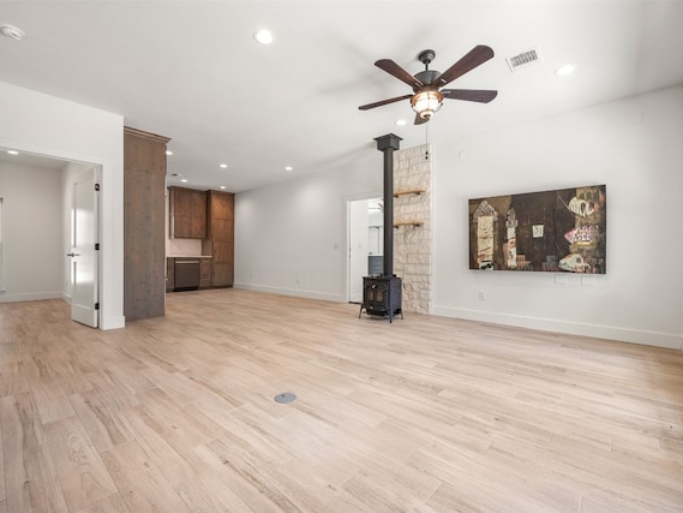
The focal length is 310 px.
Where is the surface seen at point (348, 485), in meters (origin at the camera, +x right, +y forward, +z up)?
(0.03, 1.33, -0.98)

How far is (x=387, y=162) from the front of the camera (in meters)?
4.83

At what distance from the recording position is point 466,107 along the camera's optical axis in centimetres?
382

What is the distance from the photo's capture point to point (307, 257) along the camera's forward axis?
725 centimetres

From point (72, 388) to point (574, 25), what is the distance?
185 inches

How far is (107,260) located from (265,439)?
363 cm

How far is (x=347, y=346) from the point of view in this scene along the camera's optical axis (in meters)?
3.34

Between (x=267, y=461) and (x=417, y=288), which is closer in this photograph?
(x=267, y=461)

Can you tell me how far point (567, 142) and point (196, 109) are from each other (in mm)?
4689

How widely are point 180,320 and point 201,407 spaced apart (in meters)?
3.00

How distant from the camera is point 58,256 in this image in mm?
6786

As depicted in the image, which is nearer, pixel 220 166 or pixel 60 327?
pixel 60 327

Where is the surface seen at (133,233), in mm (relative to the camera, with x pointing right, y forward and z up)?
(-2983, 4467, 328)

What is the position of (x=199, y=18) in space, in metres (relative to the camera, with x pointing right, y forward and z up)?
(-1.10, 2.41, 1.84)

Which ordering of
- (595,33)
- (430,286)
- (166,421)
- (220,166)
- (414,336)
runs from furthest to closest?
(220,166), (430,286), (414,336), (595,33), (166,421)

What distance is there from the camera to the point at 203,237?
8883 millimetres

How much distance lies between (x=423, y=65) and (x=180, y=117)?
10.3ft

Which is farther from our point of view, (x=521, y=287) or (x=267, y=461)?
(x=521, y=287)

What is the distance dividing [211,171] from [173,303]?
2943mm

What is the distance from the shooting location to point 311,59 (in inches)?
114

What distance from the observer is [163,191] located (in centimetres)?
474

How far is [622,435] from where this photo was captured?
171 centimetres

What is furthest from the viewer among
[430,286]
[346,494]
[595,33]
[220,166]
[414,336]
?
[220,166]
